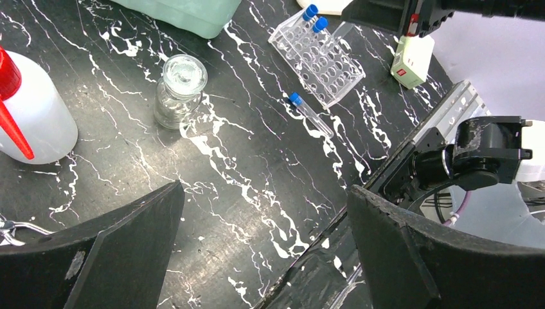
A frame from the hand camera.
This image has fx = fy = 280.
[request] Rotating the image by a half turn, which half holds the squeeze bottle near <38, 132>, right or left?
[reply] right
[request] If a robot that mixes up left and right were told to grab the one on the left in this view, which of the blue cap near <321, 25> or the squeeze bottle near <38, 132> would it grab?
[reply] the blue cap
[request] Sorting by position in the frame with the highest in the image listed first, which of the squeeze bottle near <38, 132> or the blue cap near <321, 25> comes first?
[reply] the blue cap
[request] Flicking between left and right images of a stereo camera here, which would appear to jump less: the squeeze bottle near <38, 132> or the blue cap near <321, 25>?
[reply] the blue cap
